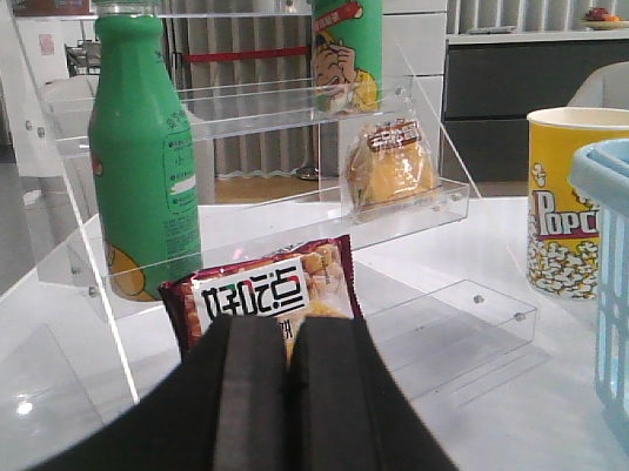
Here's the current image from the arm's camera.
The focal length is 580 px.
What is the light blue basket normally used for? It is normally used for holding and carrying things.
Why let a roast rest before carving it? Resting helps the meat keep its juices when it is cut.
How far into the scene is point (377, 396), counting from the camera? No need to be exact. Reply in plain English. I'd say 0.09 m.
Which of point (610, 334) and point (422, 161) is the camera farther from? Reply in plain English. Point (422, 161) is the more distant one.
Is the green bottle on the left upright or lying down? It is upright.
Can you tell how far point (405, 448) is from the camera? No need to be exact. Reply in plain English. 0.08 m or so.
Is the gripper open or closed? It looks closed or nearly closed.
